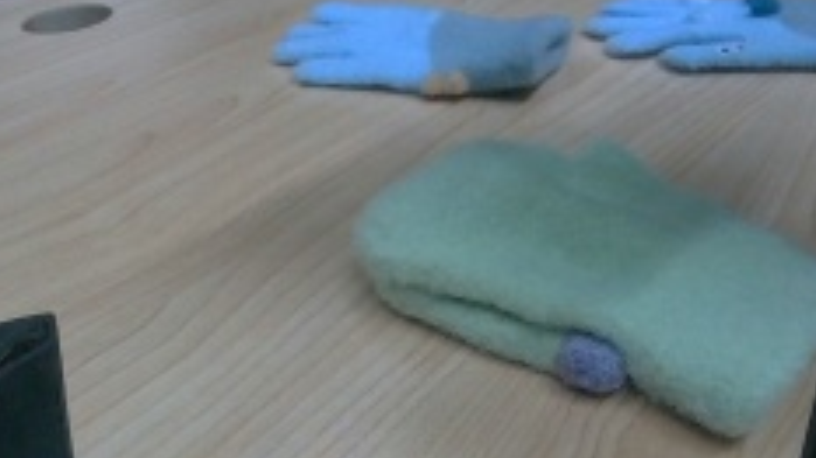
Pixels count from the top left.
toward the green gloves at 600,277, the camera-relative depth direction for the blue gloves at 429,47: closer
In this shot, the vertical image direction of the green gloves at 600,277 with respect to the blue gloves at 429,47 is down.
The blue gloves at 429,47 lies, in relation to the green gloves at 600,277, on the left side of it in the image.
